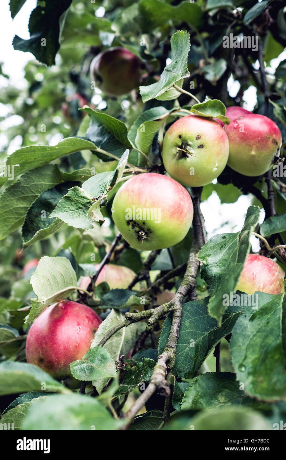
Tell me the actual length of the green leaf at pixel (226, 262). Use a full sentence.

Measured end to end, the green leaf at pixel (226, 262) is approximately 8.9 cm.

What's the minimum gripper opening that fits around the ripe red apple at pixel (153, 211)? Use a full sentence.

For the ripe red apple at pixel (153, 211), the width is 7.0 cm.

